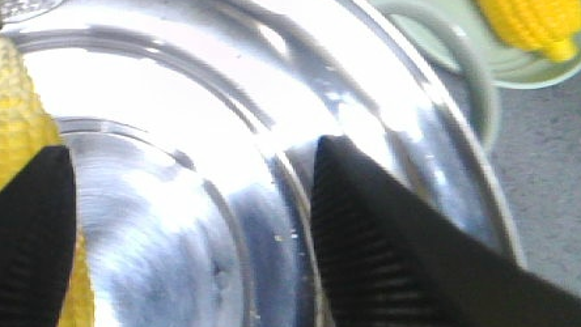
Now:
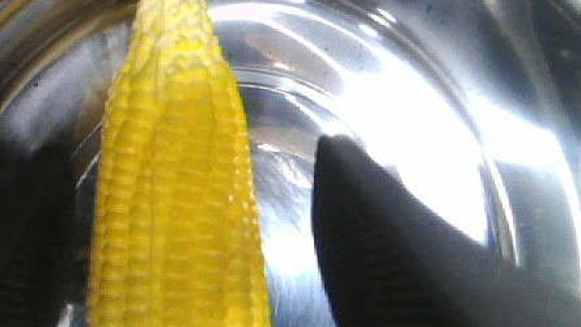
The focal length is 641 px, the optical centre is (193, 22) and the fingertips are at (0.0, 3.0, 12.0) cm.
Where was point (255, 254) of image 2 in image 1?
[77, 272]
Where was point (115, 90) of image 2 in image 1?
out of view
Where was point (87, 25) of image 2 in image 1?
out of view
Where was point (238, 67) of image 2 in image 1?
[66, 118]
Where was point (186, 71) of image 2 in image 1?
[7, 124]
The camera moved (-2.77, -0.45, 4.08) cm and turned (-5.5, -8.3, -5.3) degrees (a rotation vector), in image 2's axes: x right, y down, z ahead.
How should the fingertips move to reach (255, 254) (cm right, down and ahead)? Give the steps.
In image 1: (77, 272)
Lens distortion: small
With the camera's turn undone = (77, 272) rotated by (5.5, 8.3, 5.3) degrees = (154, 193)
Shift in x = 154 − 255 = -101 px
Pixels from centre = 154 − 193 = -39 px
Depth = (focal length × move right − pixels from centre × move ahead) / shift = (641 × (-2.77) − (-39) × 4.08) / (-101) = (-1775.57 − (-159.12)) / (-101) = -1616.45 / (-101) = 16.0 cm
Right of the camera = (x − centre x) × depth / focal length = (255 − 193) × 16.0 / 641 = 1.5 cm
Down from the camera = (y − centre y) × depth / focal length = (254 − 22) × 16.0 / 641 = 5.8 cm
From the fingertips = (right, down, depth) − fingertips = (1.5, 5.8, 16.0) − (0.0, 3.0, 12.0) = (1.5, 2.8, 4.0) cm
Between the fingers? no
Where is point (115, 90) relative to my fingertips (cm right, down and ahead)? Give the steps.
In image 1: out of view, so can't triangulate
Depth by eye ≈ 17.0 cm
Right of the camera = (x − centre x) × depth / focal length = (115 − 193) × 17.0 / 641 = -2.1 cm
Down from the camera = (y − centre y) × depth / focal length = (90 − 22) × 17.0 / 641 = 1.8 cm
From the fingertips = (right, down, depth) − fingertips = (-2.1, 1.8, 17.0) − (0.0, 3.0, 12.0) = (-2.1, -1.2, 5.0) cm
Between the fingers? no
